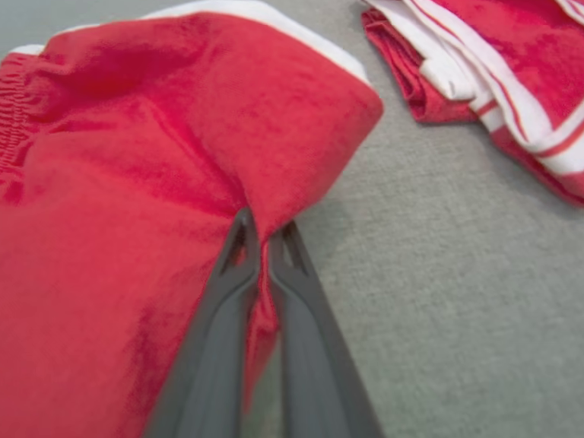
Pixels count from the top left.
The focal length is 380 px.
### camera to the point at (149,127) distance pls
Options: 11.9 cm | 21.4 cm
11.9 cm

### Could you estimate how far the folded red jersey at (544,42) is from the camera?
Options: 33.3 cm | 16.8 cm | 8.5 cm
16.8 cm

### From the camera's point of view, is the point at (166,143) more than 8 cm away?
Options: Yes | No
Yes

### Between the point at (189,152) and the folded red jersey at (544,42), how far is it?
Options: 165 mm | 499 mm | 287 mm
165 mm

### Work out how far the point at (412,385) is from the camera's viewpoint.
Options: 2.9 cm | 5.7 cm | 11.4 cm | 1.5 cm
11.4 cm

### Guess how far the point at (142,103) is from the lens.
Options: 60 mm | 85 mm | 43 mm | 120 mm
120 mm

